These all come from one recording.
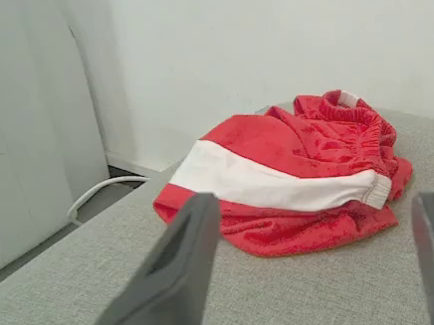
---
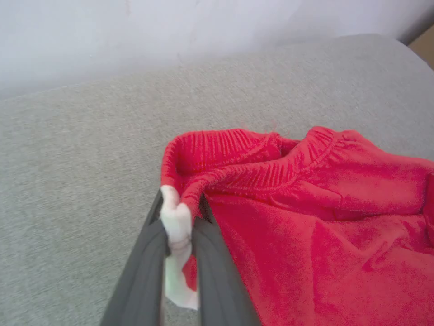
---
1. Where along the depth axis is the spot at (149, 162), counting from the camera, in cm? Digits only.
17.7
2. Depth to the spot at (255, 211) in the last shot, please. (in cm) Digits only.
16.6
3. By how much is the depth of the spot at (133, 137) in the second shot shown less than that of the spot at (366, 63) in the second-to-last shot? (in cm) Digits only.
50.7
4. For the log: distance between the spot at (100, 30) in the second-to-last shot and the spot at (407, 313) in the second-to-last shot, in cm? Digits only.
89.8
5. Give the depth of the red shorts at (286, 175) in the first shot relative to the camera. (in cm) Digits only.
33.5
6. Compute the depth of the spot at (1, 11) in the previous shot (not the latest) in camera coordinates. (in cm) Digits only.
82.8
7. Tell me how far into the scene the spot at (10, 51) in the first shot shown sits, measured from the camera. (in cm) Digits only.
85.9
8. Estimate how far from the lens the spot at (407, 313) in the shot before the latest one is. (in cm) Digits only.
26.2
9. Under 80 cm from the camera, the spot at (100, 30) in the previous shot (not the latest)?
Nope
